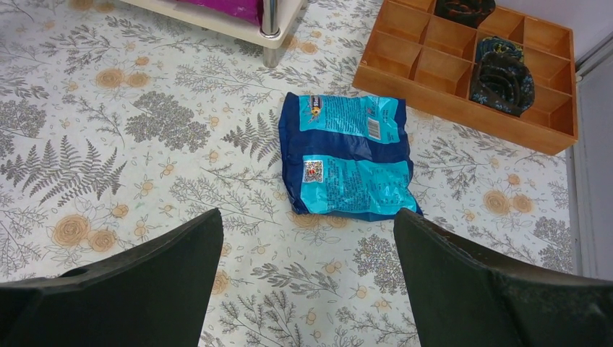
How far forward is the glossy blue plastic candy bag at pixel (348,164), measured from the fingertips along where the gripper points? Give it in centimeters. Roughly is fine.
20 centimeters

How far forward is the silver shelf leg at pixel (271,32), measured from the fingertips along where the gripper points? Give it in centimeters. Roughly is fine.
37 centimeters

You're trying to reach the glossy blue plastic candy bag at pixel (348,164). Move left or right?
Right

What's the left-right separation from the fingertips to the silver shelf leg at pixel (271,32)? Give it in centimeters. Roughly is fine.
Left 5 centimeters

